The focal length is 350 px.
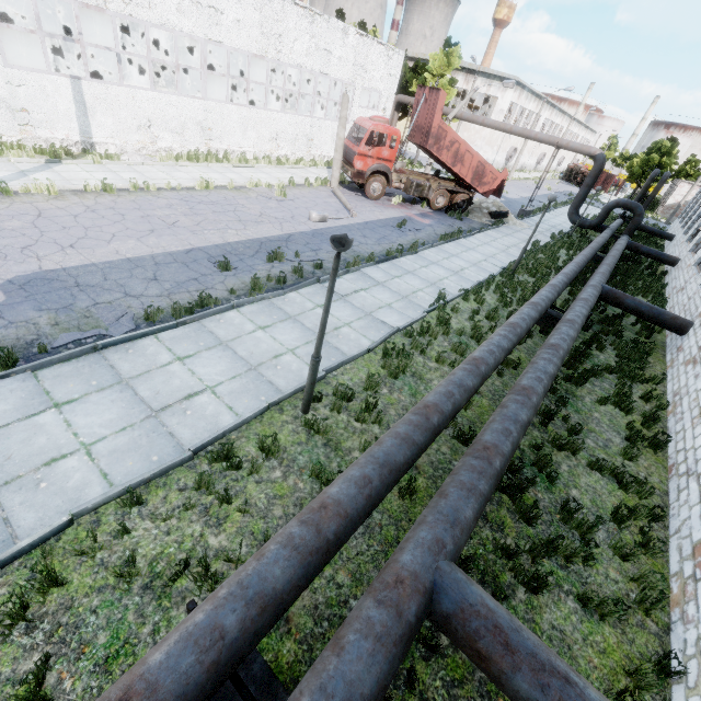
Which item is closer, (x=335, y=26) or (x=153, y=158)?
(x=153, y=158)

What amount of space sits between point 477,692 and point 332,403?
13.9 ft

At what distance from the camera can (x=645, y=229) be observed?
3023 cm

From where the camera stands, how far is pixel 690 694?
4062 mm

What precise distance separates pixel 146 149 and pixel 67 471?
60.5 feet

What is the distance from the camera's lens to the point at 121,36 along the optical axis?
2802 centimetres

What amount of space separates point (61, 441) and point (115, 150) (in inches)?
679

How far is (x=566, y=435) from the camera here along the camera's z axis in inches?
303

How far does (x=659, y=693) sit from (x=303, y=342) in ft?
25.1

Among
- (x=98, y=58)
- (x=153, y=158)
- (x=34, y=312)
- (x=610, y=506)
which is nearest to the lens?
(x=610, y=506)

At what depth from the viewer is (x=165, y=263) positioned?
381 inches

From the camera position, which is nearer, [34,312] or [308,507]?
[308,507]

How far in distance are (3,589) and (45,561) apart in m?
0.49

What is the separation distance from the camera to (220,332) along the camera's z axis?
7844 mm

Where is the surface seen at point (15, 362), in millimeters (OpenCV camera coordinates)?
(-5657, 194, 5926)

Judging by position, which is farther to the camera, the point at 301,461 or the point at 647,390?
the point at 647,390

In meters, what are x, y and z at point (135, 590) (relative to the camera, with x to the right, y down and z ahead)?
(-2.40, 2.69, 3.92)

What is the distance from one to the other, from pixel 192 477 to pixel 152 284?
5699 mm

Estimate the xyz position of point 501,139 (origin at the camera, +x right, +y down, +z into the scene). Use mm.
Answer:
(20303, -28424, 47250)

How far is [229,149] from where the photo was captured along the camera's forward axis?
2073 cm

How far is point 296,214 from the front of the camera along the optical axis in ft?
51.0

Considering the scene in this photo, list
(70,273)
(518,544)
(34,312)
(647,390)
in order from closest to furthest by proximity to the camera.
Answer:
(518,544), (34,312), (70,273), (647,390)

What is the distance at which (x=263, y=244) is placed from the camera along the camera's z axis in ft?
39.8
